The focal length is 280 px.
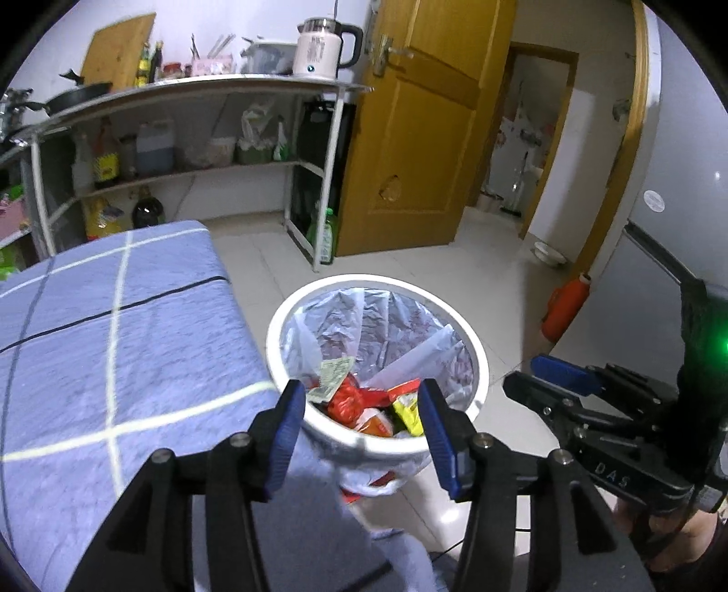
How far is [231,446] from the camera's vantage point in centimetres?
7.0

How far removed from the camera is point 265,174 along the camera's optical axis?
3.768ft

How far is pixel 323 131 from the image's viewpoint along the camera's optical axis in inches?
40.78

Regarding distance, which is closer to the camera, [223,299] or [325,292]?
[223,299]

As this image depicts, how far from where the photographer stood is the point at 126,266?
0.275 metres

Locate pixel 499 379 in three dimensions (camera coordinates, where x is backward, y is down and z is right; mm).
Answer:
(-826, 221, 459)

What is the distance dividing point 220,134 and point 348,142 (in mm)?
558

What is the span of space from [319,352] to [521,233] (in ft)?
8.167

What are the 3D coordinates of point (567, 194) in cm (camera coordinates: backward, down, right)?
(-170.4, -98.1, 172.3)

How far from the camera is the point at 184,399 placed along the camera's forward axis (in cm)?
17.4

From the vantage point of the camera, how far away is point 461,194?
1.393m

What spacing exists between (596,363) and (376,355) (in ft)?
2.008

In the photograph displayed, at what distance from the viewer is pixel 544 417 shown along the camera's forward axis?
126 mm

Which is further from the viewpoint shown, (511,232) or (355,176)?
(511,232)

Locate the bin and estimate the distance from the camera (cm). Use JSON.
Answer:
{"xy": [473, 355], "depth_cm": 30.9}

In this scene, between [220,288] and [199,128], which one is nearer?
[220,288]

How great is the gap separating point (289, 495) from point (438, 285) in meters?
1.158

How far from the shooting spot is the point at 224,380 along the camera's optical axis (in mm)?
197
